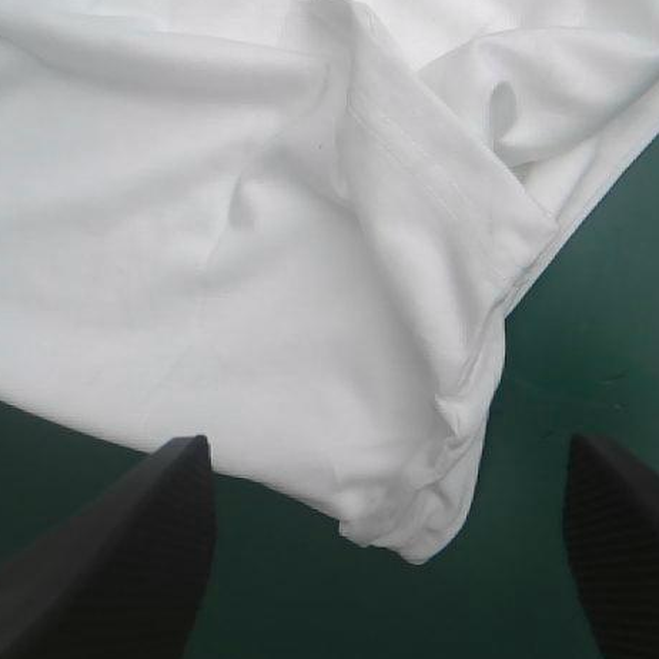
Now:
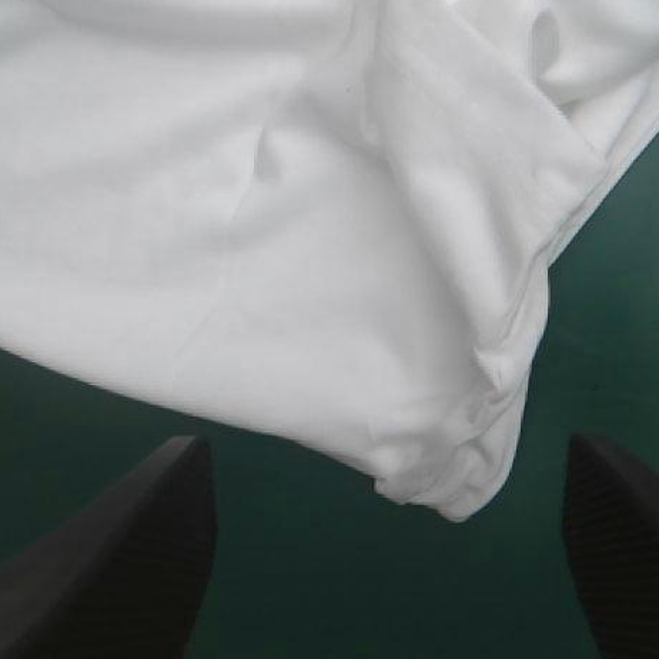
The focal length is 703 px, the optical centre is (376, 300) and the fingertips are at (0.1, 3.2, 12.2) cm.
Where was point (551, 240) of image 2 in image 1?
[506, 294]
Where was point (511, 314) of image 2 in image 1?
[469, 363]
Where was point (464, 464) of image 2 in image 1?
[424, 507]
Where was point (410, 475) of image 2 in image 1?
[372, 518]
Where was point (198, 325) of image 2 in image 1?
[170, 368]
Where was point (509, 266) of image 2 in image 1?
[468, 318]
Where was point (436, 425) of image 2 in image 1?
[398, 469]
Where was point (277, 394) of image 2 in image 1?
[246, 437]
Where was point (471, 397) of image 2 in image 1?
[431, 442]
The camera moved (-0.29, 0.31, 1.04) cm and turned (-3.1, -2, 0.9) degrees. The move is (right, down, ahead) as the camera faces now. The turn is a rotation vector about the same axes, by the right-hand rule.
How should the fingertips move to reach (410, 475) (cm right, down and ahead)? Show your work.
Same point in image 1: (372, 518)
Lens distortion: small
Without the rotation = (372, 518) rotated by (3.1, 2, -0.9) degrees = (400, 477)
Shift in x = 400 - 410 = -10 px
Pixels from centre = 400 - 376 = 24 px
Depth = (focal length * move right - pixels from centre * move ahead) / shift = (703 * (-0.29) - 24 * 1.04) / (-10) = (-203.87 - 24.96) / (-10) = -228.83 / (-10) = 22.9 cm
Right of the camera = (x - centre x) * depth / focal length = (410 - 376) * 22.9 / 703 = 1.1 cm
Down from the camera = (y - centre y) * depth / focal length = (475 - 300) * 22.9 / 703 = 5.7 cm
From the fingertips = (right, down, depth) - fingertips = (1.1, 5.7, 22.9) - (0.1, 3.2, 12.2) = (1.0, 2.5, 10.7) cm
Between the fingers? no
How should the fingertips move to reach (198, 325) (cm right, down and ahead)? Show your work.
Same point in image 1: (170, 368)
Lens distortion: small
Without the rotation = (170, 368) rotated by (3.1, 2, -0.9) degrees = (198, 332)
Shift in y = 332 - 325 = 7 px, too small to triangulate
Estimated depth: about 27.3 cm
Right of the camera = (x - centre x) * depth / focal length = (198 - 376) * 27.3 / 703 = -6.9 cm
Down from the camera = (y - centre y) * depth / focal length = (325 - 300) * 27.3 / 703 = 1.0 cm
From the fingertips = (right, down, depth) - fingertips = (-6.9, 1.0, 27.3) - (0.1, 3.2, 12.2) = (-7.0, -2.2, 15.1) cm
Between the fingers? no
